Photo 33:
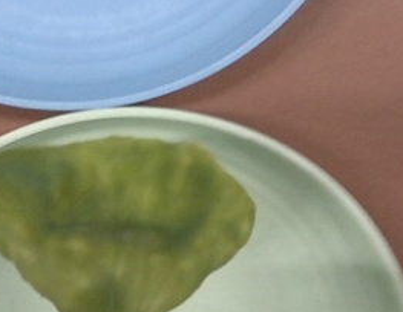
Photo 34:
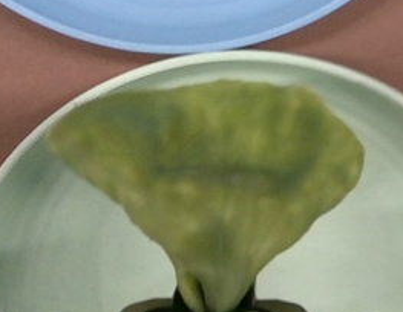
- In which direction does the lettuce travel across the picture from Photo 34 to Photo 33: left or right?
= left
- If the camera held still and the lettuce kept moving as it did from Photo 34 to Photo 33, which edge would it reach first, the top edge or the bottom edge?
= the bottom edge
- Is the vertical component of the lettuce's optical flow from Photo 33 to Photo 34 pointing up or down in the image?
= up
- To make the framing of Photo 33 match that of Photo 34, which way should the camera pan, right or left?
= left
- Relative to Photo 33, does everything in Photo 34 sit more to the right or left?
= right
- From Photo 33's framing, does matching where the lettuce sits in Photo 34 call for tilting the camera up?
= no
